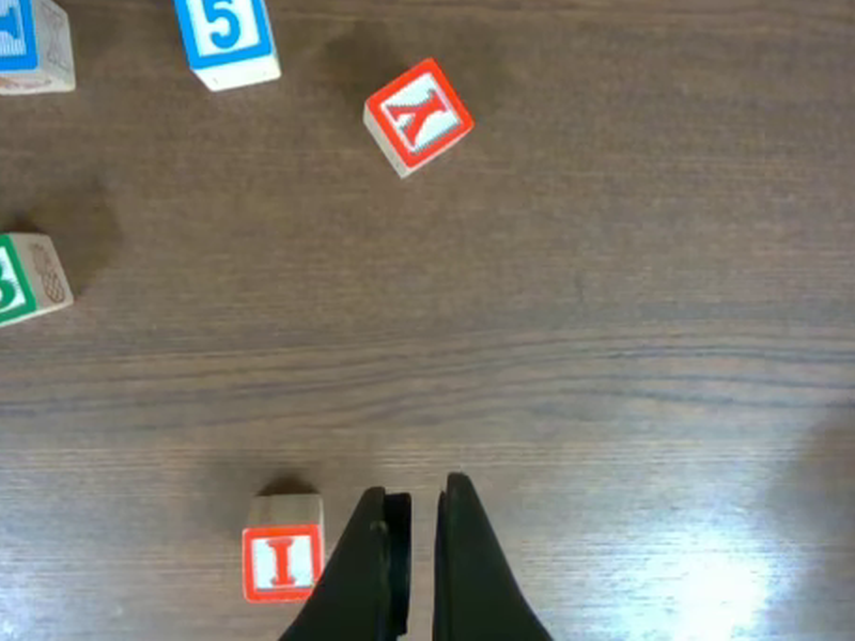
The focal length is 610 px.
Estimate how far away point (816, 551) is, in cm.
28.7
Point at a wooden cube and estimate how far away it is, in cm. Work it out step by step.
Pixel: (284, 525)
Endpoints: (283, 495), (283, 600)
Span in the image = 600 − 495 = 105 px
True span ≈ 4.0 cm
Depth = focal length × true span / span in the image = 610 × 4.0 / 105 = 23.2 cm
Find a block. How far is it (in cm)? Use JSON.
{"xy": [6, 27], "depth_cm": 20.9}
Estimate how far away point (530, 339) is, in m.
0.266
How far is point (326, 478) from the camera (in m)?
0.264
